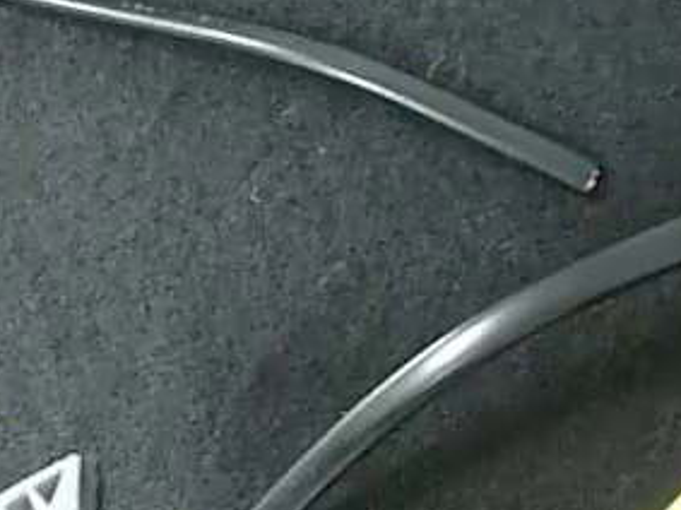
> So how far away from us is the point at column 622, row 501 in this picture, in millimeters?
~140 millimeters
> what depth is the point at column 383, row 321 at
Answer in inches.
~5.8 inches
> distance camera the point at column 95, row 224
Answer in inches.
~6.1 inches
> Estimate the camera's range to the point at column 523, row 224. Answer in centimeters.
~14.7 centimeters
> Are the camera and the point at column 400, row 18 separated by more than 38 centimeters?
No
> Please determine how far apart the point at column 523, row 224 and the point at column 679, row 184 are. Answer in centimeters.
~1.9 centimeters
